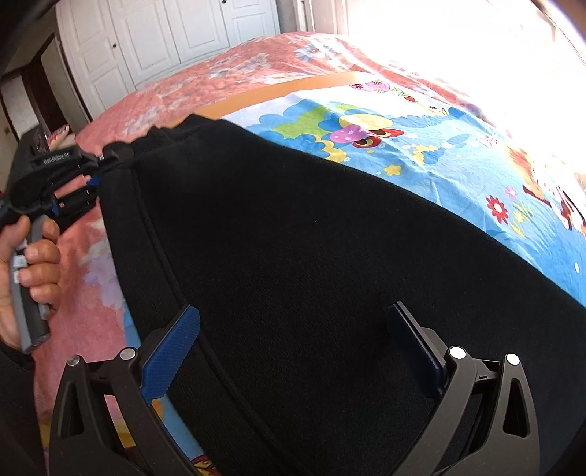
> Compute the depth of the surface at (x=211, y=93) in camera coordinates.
Somewhere near 48.6 cm.
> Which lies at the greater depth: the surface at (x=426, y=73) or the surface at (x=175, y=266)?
The surface at (x=426, y=73) is further.
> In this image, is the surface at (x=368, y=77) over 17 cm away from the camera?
yes
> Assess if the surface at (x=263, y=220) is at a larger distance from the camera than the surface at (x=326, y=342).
yes
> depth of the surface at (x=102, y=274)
Maybe 17.6 cm.
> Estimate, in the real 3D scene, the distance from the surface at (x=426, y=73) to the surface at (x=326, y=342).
Approximately 70.8 cm.
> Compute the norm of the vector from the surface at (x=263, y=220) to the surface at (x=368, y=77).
49.7 cm
